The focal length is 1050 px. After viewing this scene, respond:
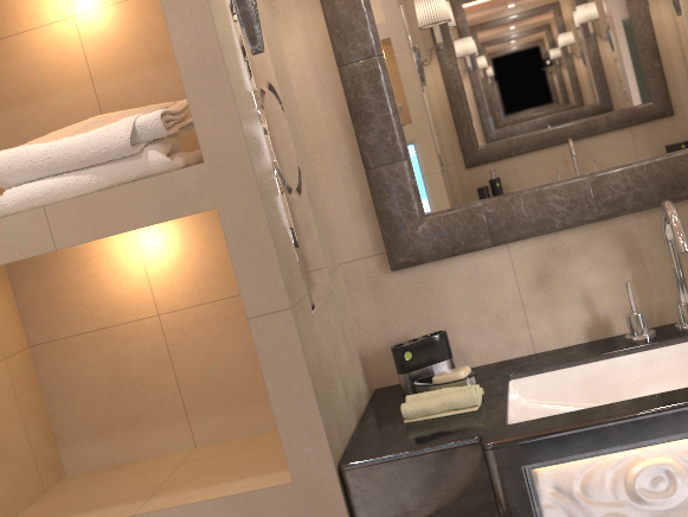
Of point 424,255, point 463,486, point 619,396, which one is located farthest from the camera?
point 424,255

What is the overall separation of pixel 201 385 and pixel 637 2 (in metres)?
1.18

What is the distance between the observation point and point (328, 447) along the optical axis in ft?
5.89

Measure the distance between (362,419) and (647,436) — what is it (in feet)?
1.95

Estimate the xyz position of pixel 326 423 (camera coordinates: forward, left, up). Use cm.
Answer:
(181, 3, -28)

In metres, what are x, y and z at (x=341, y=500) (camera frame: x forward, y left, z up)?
(1.80, 0.00, -0.41)

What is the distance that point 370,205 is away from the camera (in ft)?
7.30

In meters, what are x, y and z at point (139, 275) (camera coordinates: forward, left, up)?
(2.20, 0.43, -0.04)

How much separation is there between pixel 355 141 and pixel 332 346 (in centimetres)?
47

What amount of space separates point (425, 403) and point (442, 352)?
0.23 m

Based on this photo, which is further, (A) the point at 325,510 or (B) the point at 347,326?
(B) the point at 347,326

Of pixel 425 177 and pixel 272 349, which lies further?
pixel 425 177

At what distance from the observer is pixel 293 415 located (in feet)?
5.89

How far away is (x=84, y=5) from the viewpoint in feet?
7.01

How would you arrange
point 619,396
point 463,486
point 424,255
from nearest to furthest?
point 463,486, point 619,396, point 424,255

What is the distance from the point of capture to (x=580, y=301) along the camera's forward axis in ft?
7.16

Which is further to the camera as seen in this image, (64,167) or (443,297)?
(443,297)

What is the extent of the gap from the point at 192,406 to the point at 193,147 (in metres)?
0.54

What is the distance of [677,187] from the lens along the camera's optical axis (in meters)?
2.08

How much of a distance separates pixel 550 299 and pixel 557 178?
254 millimetres

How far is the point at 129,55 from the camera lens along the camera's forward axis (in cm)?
214

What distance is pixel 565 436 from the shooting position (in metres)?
1.68

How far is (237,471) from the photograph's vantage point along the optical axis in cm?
197
